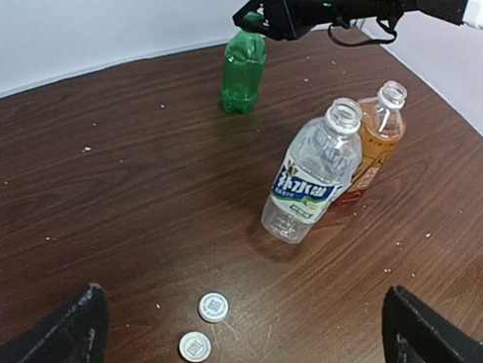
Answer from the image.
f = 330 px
**Question:** What's the spacing between the jaw tips and the green bottle?
[A] 8.4 inches
[B] 15.6 inches
**Answer:** B

**Question:** How far are the pincers' tips from the white cap seen at <195, 346>?
[A] 9.8 inches
[B] 5.2 inches
**Answer:** A

